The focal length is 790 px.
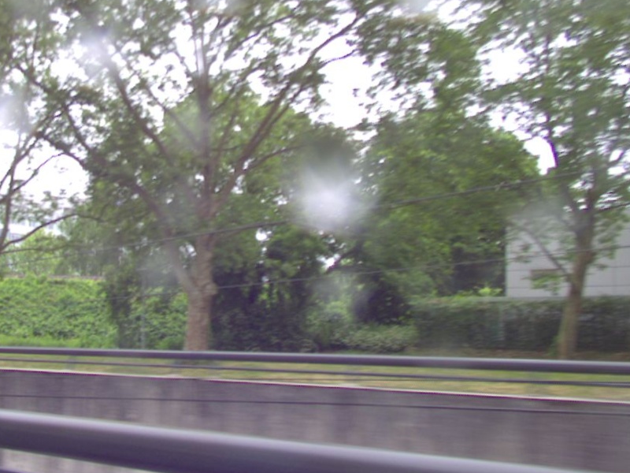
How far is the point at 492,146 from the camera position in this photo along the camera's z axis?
36.7 metres

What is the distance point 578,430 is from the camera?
363 inches

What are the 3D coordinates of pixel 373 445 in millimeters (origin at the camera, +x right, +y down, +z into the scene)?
(720, 2596, 10262)

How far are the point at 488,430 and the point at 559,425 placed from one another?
0.75 metres

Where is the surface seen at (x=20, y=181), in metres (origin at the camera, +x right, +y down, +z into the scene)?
(-14.86, -2.85, 38.32)

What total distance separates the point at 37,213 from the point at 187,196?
1652 centimetres

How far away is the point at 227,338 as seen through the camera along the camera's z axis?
41463 millimetres

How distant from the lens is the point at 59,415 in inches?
512

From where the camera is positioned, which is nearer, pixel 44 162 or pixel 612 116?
pixel 612 116

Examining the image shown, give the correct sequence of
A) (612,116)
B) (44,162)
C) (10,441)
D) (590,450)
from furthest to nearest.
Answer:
(44,162) > (612,116) > (10,441) > (590,450)

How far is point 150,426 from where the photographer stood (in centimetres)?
1201

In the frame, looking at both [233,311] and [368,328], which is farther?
[368,328]

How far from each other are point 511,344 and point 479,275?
1831 centimetres

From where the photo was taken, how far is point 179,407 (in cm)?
1177

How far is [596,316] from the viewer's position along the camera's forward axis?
130 ft

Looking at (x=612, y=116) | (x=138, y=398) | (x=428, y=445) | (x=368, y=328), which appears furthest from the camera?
(x=368, y=328)

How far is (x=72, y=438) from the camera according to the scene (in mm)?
12818

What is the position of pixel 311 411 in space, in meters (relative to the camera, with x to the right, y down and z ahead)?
(-0.06, 2.29, 10.69)

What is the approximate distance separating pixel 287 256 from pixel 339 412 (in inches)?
1148

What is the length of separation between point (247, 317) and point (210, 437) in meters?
32.9

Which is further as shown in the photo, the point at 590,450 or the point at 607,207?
the point at 607,207

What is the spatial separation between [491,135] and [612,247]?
1067 centimetres

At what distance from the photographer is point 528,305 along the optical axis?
1610 inches
